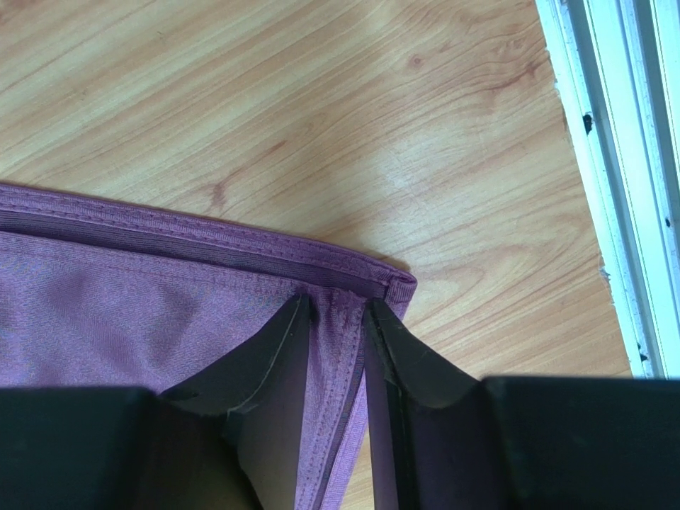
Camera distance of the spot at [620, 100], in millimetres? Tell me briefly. Looking through the camera, the spot at [620, 100] is about 156 millimetres away.
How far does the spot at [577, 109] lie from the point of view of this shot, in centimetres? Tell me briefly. The spot at [577, 109] sits 13.6 centimetres from the camera.
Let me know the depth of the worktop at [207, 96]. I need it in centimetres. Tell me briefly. The camera is separated from the worktop at [207, 96] by 12.4 centimetres.
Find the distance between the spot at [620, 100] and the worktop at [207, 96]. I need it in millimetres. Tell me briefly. As the crow flies, the spot at [620, 100] to the worktop at [207, 96] is 136 millimetres.
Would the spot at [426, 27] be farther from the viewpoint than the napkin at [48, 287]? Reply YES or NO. NO
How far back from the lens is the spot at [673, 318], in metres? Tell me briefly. The spot at [673, 318] appears at a camera distance of 0.217 metres.
